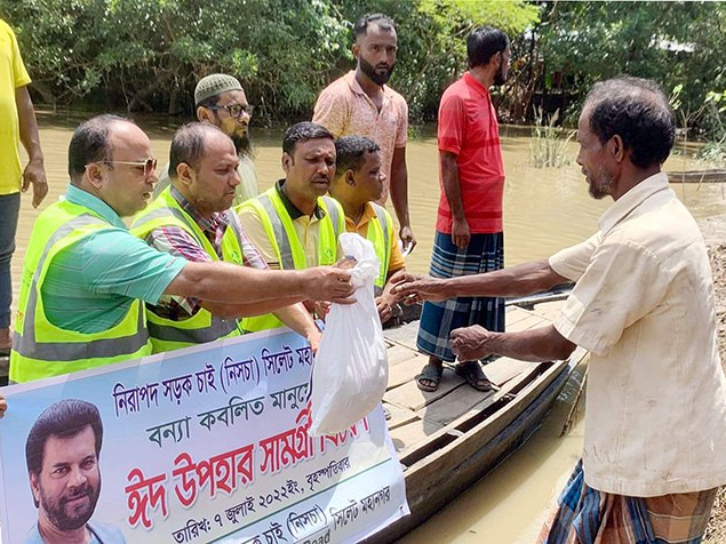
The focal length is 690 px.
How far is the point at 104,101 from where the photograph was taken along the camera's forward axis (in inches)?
734

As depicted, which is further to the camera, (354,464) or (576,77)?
(576,77)

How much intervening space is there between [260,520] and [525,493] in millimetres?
2600

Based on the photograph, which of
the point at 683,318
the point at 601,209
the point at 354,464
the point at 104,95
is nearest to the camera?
the point at 683,318

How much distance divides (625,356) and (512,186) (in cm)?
1306

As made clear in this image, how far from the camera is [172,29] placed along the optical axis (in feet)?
49.1

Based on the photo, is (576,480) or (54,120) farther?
(54,120)

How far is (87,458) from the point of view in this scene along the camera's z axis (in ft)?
7.20

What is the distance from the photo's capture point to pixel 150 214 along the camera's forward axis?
8.38 feet

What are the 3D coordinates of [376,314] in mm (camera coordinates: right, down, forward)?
(50, 157, 2523)

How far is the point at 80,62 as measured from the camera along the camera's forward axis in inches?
640

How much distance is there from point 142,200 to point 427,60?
18292 mm

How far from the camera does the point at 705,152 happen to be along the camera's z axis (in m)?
17.8

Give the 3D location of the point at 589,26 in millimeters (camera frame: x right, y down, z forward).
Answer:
(7187, -7785, 21857)

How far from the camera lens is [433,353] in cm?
458

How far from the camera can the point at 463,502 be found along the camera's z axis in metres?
4.35

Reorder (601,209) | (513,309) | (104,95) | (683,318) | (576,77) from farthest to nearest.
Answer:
1. (576,77)
2. (104,95)
3. (601,209)
4. (513,309)
5. (683,318)

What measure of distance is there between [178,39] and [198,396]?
14.0 meters

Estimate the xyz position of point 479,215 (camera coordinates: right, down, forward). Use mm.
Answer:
(755, -366, 4459)

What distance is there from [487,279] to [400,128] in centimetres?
199

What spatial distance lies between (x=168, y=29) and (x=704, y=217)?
11506mm

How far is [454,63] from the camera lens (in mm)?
21243

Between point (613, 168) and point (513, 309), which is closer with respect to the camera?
point (613, 168)
